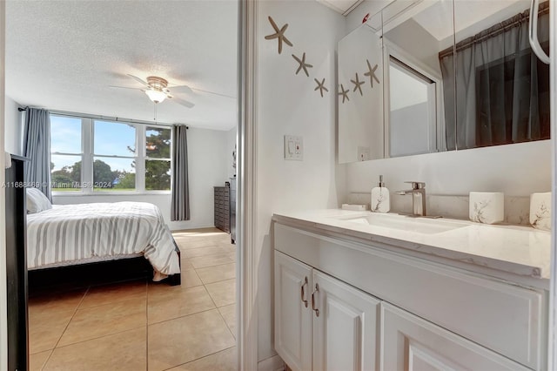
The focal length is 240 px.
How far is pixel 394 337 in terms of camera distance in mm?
679

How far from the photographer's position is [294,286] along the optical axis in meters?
1.09

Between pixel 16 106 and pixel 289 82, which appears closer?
pixel 289 82

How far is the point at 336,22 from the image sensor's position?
1539 millimetres

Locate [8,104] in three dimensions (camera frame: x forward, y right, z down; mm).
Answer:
(3422, -3897, -1161)

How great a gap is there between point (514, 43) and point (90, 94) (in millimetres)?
4390

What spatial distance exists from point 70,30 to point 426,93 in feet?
9.05

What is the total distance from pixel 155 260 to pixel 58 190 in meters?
3.36

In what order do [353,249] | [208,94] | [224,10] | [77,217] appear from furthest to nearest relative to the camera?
[208,94]
[77,217]
[224,10]
[353,249]

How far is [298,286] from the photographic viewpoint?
106cm

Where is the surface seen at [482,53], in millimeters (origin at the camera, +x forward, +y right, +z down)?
(997, 857, -554)

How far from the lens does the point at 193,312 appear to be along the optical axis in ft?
6.20

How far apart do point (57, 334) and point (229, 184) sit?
10.5 feet

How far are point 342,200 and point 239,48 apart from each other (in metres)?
1.08

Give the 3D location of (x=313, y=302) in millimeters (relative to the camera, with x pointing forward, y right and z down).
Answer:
(972, 144, 479)

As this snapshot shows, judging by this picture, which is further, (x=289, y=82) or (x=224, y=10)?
(x=224, y=10)

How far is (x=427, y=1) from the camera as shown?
1.16 metres

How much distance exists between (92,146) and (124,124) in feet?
2.32

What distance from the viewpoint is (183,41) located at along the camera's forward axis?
2168mm

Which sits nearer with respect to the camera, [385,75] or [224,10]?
[385,75]

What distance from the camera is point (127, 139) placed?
4.77 meters

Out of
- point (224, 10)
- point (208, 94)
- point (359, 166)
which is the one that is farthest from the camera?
point (208, 94)

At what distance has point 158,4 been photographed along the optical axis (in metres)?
1.74
